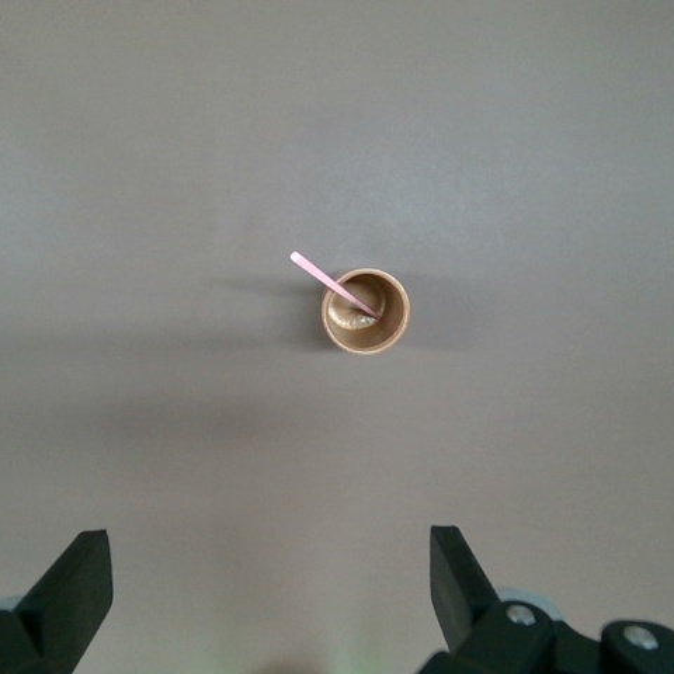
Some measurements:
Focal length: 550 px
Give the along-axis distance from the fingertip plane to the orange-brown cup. 42.6 cm
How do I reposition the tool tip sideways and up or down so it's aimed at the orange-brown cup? Right by 7.7 cm; up by 1.4 cm
